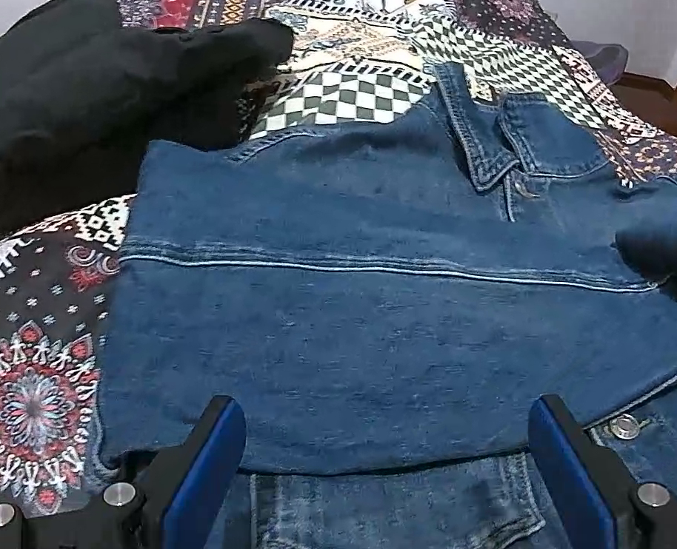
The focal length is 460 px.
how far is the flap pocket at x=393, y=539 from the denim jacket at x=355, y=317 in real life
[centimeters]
approx. 10.4 cm
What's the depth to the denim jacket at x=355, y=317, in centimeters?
approx. 21.3 cm
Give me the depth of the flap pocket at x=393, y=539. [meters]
approx. 0.140 m
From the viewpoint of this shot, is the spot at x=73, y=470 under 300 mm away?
yes
